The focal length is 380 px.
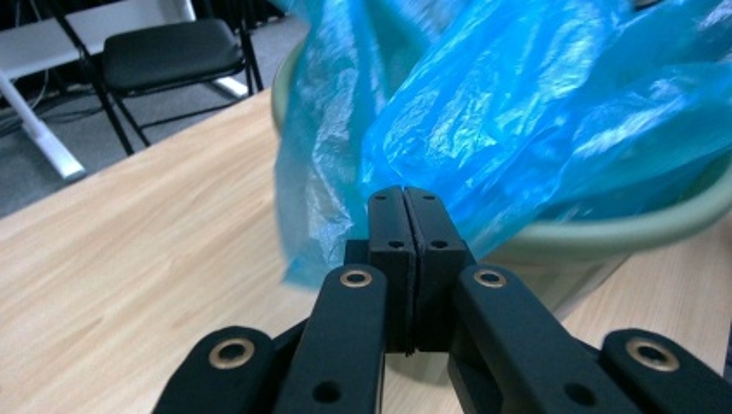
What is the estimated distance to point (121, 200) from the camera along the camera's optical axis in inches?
16.09

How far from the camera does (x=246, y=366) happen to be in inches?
2.10

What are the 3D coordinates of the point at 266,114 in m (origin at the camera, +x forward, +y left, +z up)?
(0.528, 0.140, 0.131)

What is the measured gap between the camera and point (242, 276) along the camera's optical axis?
33.9cm

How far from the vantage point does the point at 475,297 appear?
67 mm

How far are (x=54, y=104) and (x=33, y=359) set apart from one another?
1943 millimetres

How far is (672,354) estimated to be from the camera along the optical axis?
0.179 feet

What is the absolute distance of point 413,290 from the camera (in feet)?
0.270

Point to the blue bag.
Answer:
[534,130]

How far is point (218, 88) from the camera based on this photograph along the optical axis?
1.763m

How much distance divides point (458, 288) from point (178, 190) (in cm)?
41.6

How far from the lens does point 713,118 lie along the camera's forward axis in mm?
112

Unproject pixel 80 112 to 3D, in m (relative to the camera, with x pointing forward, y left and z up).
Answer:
(1.679, 1.291, 0.427)

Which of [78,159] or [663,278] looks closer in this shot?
[663,278]

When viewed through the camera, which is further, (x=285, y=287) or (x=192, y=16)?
(x=192, y=16)

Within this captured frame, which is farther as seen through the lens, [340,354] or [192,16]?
[192,16]

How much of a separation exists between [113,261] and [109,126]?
1576mm

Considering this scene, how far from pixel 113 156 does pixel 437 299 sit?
5.668 ft
